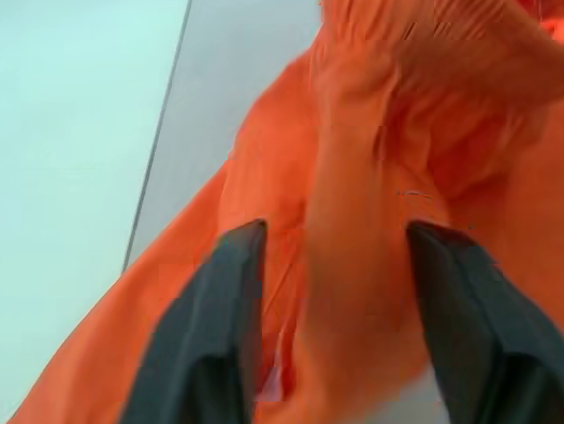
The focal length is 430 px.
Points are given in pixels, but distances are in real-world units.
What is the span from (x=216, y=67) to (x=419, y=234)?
334 mm

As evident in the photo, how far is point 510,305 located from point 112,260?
288 millimetres

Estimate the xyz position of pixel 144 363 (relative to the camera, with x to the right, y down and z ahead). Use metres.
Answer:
(-0.021, 0.023, 0.065)

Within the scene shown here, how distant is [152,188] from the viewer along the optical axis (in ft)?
1.086

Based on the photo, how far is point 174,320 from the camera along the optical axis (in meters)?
0.069

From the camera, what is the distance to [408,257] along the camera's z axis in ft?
0.322

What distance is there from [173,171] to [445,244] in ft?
0.913

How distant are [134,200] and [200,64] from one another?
0.148 meters

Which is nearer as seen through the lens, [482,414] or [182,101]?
[482,414]

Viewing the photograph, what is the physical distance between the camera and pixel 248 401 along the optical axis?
0.232 ft

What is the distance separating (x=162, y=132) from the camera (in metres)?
0.361

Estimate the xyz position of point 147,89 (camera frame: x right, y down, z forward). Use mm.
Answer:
(-127, -116, 403)

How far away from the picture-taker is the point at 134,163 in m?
0.355

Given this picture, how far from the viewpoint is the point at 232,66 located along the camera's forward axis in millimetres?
374

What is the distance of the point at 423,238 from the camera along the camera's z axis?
0.088 meters

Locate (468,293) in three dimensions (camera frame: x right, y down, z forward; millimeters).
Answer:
(32, 14, 71)

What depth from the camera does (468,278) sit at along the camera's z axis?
0.238 ft

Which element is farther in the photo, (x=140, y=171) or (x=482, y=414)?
(x=140, y=171)

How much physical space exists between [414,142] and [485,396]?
66 millimetres

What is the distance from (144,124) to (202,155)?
0.084 meters

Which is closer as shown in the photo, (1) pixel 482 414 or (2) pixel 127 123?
(1) pixel 482 414
